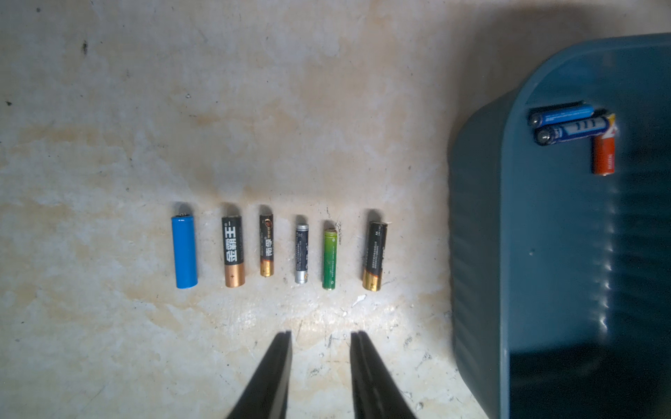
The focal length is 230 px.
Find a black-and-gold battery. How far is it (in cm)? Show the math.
Pixel: (266, 219)
Endpoints: (266, 214), (267, 276)
Size in the image = √((267 - 266)² + (276 - 214)²) = 62 px
Actual size ≈ 4.3 cm
Depth = focal length × actual size / size in the image = 230 × 4.3 / 62 = 16.0 cm
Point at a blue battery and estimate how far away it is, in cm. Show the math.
Pixel: (182, 221)
Endpoints: (182, 215), (187, 288)
Size in the image = √((187 - 182)² + (288 - 215)²) = 73 px
Actual size ≈ 4.9 cm
Depth = focal length × actual size / size in the image = 230 × 4.9 / 73 = 15.4 cm
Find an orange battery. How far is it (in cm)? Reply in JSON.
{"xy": [604, 141], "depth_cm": 17.9}
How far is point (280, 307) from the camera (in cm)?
18.6
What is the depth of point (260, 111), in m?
0.170
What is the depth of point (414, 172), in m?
0.182
